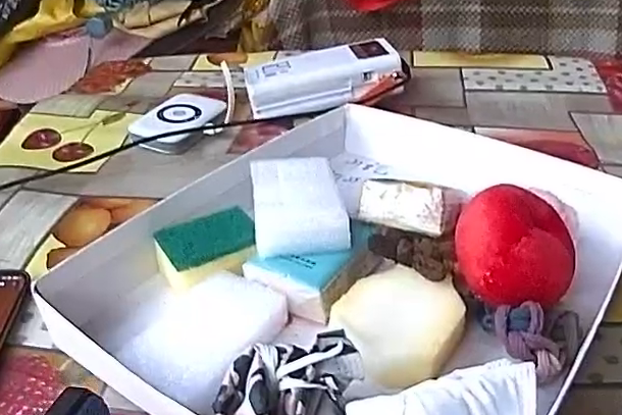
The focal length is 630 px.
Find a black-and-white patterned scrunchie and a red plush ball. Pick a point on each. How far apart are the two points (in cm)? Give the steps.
Black-and-white patterned scrunchie: at (283, 398), depth: about 25.0 cm
Red plush ball: at (516, 242), depth: about 28.9 cm
Gap across the image: about 12.2 cm
Depth gap = 28.9 - 25.0 = 3.9 cm
Straight-line distance = sqrt(gap across the image^2 + depth gap^2) = sqrt(12.2^2 + 3.9^2) = 12.8 cm
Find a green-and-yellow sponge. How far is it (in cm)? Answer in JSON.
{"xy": [202, 247], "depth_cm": 34.1}
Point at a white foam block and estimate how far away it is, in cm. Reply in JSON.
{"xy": [299, 206], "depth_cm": 34.8}
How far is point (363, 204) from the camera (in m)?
0.36
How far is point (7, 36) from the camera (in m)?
0.86
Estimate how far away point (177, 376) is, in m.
0.29
